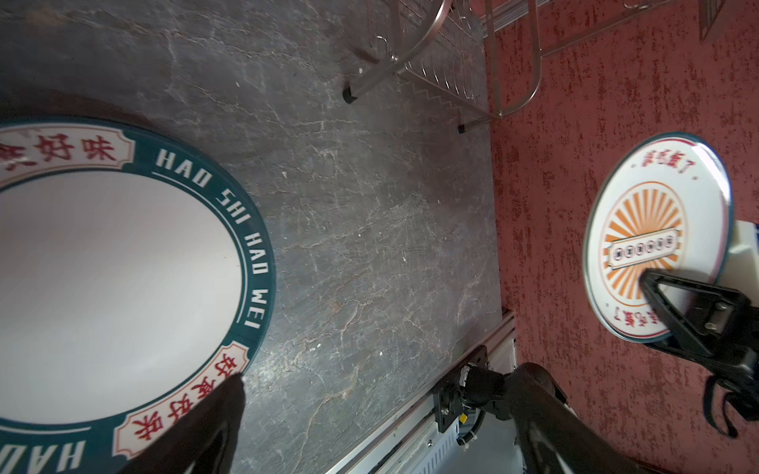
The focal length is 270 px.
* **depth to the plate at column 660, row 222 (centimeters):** 25
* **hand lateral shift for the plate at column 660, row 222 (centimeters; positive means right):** 27
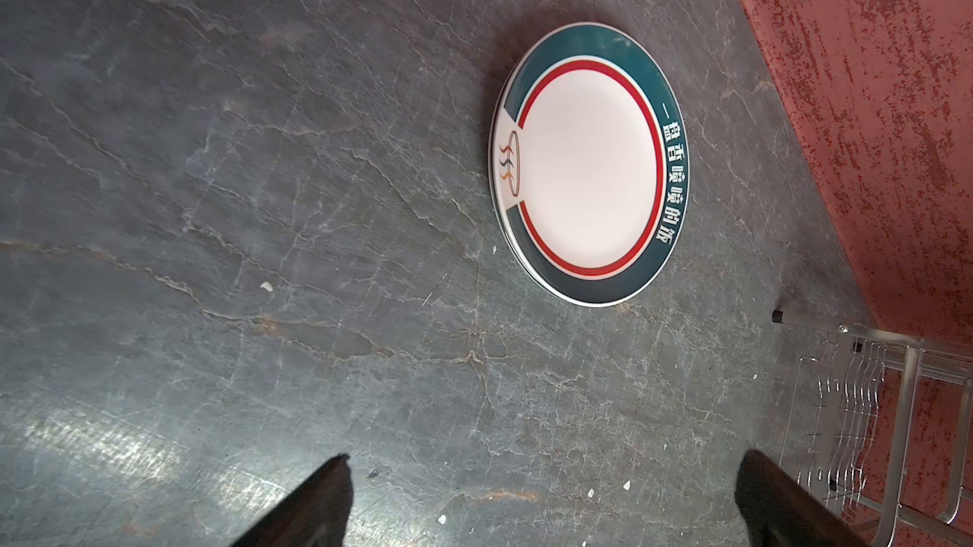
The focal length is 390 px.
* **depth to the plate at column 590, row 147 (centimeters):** 32
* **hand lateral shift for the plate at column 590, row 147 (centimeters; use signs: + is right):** 4
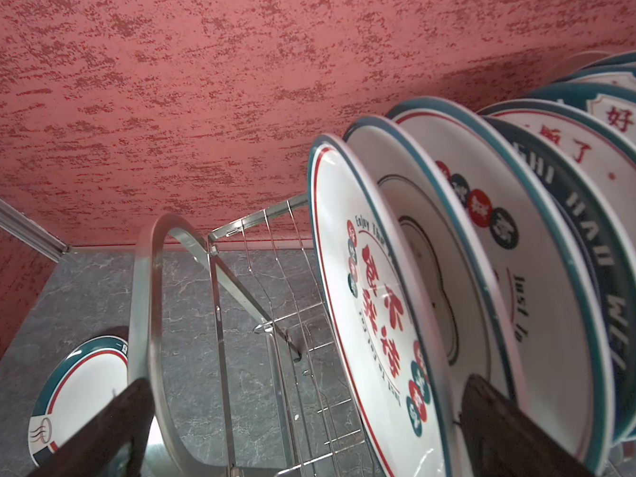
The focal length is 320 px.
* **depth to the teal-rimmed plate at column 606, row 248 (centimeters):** 12
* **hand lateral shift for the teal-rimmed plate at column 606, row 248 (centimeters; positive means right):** 12
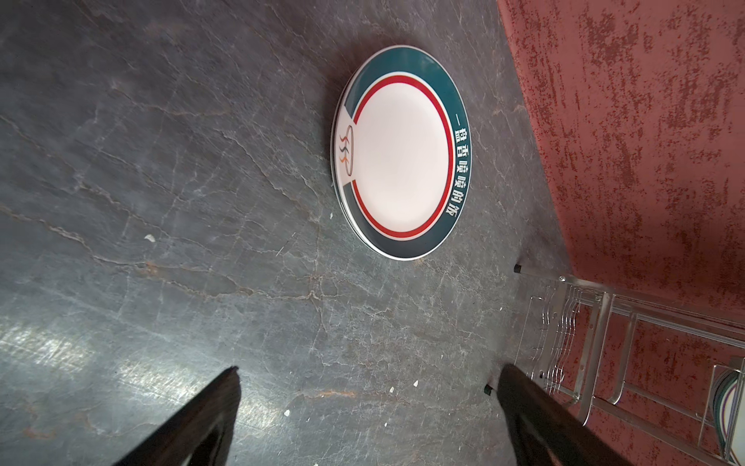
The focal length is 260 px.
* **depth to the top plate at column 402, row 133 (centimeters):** 29
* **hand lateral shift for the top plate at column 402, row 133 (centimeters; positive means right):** 4
